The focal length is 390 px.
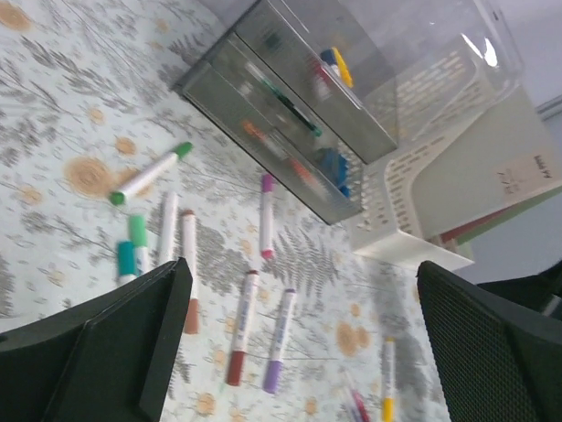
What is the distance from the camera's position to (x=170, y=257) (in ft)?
1.215

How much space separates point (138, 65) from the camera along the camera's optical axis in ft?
1.487

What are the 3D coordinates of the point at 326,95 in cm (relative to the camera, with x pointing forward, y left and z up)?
(45.3, -5.3, 13.3)

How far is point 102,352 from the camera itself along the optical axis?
0.293 ft

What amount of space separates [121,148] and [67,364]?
0.344 meters

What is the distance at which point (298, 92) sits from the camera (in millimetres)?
455

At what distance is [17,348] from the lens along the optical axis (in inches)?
2.66

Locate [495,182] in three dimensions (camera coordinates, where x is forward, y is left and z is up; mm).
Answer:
(591, -336, 44)

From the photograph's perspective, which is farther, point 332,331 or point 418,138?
point 418,138

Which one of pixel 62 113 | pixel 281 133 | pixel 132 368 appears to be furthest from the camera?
pixel 281 133

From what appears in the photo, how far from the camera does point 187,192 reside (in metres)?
0.428

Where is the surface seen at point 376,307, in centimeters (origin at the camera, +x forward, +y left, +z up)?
(61.4, -15.3, -15.2)

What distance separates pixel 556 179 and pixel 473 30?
24.4 centimetres

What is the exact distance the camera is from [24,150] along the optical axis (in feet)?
1.060

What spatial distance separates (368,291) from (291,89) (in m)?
0.338

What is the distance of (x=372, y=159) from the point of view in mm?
517

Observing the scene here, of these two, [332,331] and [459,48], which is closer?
[332,331]

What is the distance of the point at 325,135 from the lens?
19.36 inches

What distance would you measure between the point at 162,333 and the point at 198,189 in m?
0.328

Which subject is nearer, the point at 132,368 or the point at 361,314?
the point at 132,368

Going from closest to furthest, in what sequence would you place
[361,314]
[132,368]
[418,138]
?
[132,368], [361,314], [418,138]

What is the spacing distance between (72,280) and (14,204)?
0.070m

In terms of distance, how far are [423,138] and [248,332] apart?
1.474 ft
